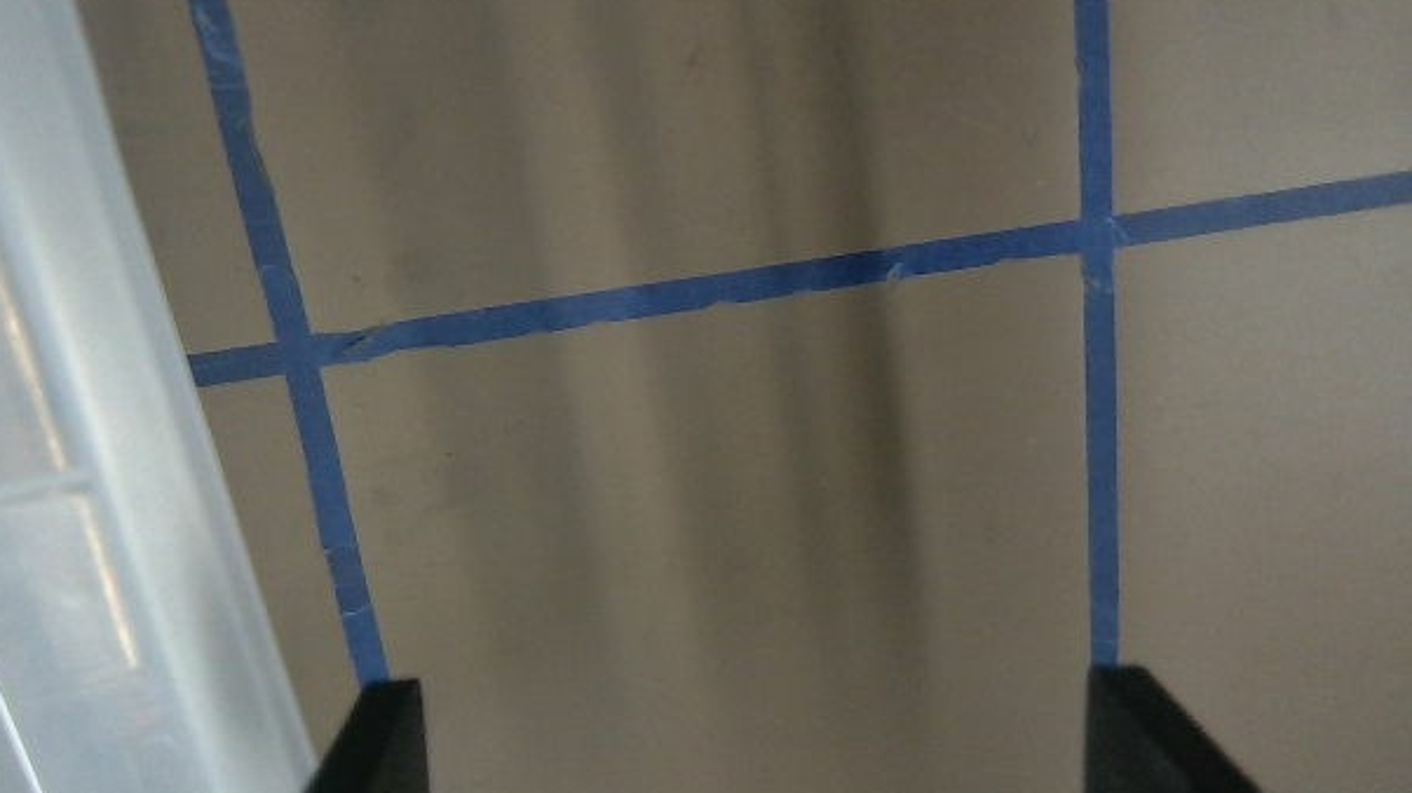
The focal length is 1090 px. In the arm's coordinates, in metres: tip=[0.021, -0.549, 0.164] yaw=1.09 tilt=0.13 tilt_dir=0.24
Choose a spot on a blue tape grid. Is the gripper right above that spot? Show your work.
Blue tape grid: at (686, 289)
Where the gripper would land: (658, 379)
Error right in the image ≈ 0.009 m
Error up in the image ≈ 0.027 m
Image right, in the arm's axes = (cos(yaw), sin(yaw)) = (cos(1.09), sin(1.09)) = (0.462, 0.887)
Image up, in the arm's axes = (-sin(yaw), cos(yaw)) = (-0.887, 0.462)
Move = error right × image right + error up × image up = 0.009 × (0.462, 0.887) + 0.027 × (-0.887, 0.462) = (-0.020, 0.020) m
Target = tip + move = (0.021, -0.549) + (-0.020, 0.020) = (0.001, -0.529) m
Distance to move = √((-0.020)² + 0.020²) = 0.028 m
Lined up (within 0.02 m)? 0.028 ≥ 0.02, so no
